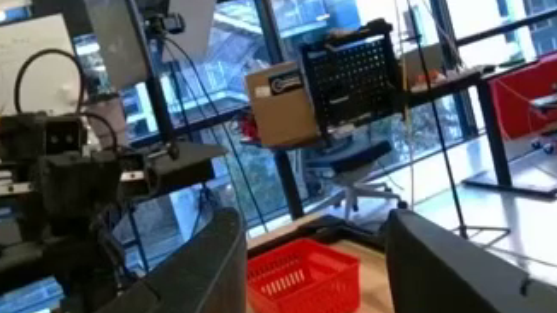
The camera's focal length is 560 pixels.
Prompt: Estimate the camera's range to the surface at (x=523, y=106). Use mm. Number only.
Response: 4020

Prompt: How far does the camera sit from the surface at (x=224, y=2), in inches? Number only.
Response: 153.0

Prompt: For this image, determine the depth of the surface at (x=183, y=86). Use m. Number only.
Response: 3.672

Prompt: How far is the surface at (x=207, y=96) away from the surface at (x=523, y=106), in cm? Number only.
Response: 228.1

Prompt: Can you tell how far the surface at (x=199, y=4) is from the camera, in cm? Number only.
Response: 326.3

